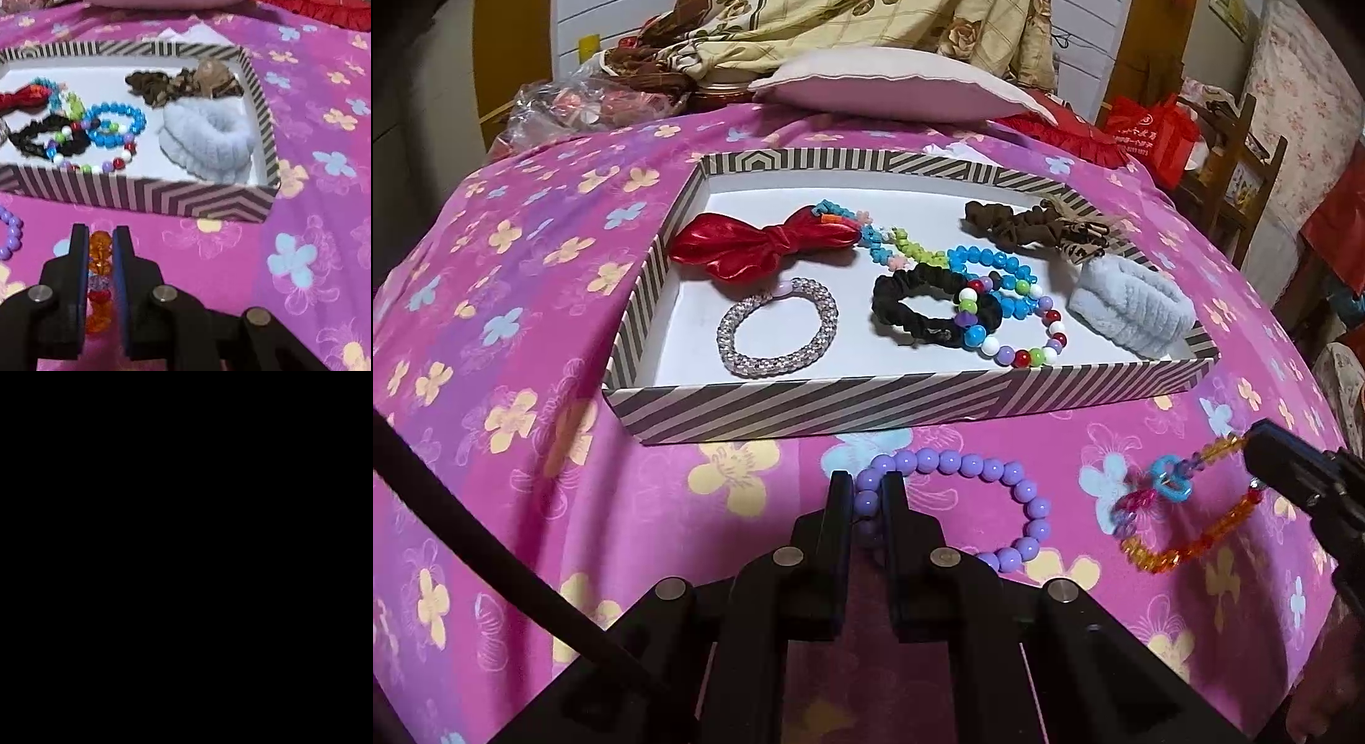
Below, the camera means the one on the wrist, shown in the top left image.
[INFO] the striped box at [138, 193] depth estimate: 19.3 centimeters
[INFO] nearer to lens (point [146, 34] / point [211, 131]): Point [211, 131]
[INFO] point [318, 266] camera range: 18.5 centimeters
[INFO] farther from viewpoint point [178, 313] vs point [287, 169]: Point [287, 169]
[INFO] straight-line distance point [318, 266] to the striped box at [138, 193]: 13.2 centimeters
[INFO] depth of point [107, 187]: 19.0 centimeters
